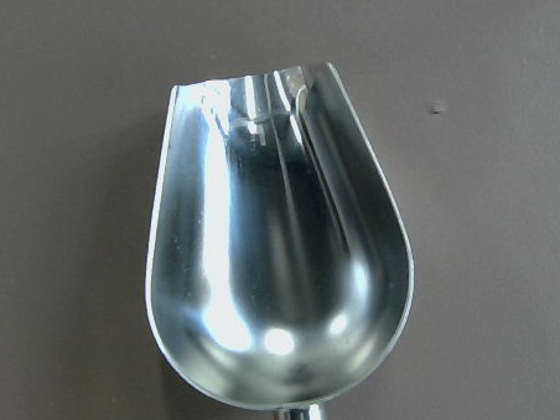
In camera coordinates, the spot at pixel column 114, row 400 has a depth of 25 cm.
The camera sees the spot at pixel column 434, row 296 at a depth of 24 cm.
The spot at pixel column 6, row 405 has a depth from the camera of 25 cm.
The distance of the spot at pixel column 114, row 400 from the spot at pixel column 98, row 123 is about 12 cm.
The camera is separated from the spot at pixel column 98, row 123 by 27 cm.
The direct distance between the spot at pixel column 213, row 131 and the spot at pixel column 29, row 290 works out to 11 cm.
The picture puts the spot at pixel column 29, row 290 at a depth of 26 cm.
